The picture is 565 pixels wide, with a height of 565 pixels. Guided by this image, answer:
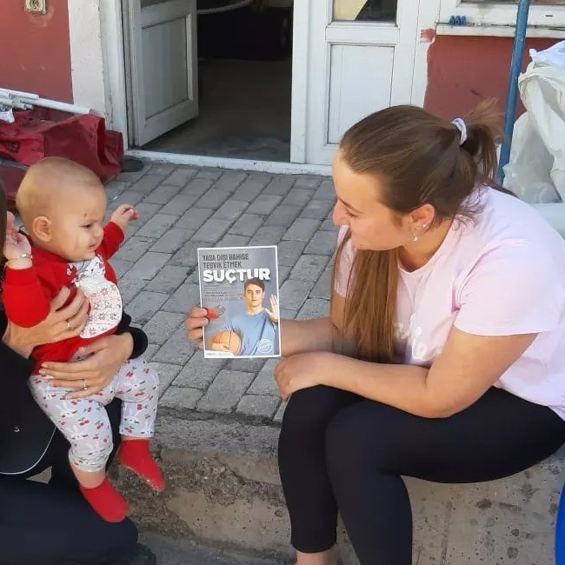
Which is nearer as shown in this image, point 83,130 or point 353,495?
point 353,495

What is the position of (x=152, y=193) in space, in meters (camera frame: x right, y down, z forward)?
(-0.70, -0.48, 5.03)

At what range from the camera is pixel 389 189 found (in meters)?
1.89

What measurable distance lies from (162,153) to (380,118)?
12.6 feet

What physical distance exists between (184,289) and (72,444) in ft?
5.08

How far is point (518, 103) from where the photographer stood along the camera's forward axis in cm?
495

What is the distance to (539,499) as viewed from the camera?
7.62 feet

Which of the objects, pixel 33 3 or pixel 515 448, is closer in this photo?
pixel 515 448

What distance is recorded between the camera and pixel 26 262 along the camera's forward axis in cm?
202

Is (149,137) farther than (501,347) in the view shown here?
Yes

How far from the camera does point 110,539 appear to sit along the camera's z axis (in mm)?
2326

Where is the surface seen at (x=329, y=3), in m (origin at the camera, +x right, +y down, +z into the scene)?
(0.25, -1.50, 5.13)

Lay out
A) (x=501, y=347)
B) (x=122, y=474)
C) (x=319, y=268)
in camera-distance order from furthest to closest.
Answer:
(x=319, y=268) > (x=122, y=474) > (x=501, y=347)

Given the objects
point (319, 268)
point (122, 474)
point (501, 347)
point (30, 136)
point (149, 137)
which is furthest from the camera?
point (149, 137)

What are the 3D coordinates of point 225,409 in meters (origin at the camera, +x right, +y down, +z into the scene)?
(-0.17, 0.39, 2.79)

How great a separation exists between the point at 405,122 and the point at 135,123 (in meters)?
4.00

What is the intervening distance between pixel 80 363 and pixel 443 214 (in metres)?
0.93

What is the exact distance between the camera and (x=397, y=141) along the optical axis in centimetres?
188

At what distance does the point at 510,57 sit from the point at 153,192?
78.5 inches

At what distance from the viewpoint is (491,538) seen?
2388mm

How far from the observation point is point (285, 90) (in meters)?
7.70

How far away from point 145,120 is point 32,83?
0.70 m

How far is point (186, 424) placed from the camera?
2.71 metres
